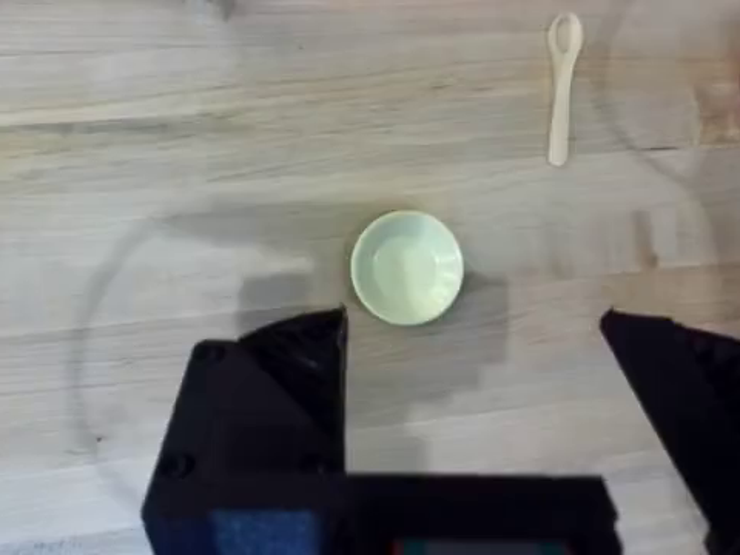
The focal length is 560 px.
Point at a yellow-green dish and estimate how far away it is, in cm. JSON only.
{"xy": [407, 267], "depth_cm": 39.8}
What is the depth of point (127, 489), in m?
0.382
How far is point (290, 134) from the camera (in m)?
0.391
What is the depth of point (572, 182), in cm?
41.7
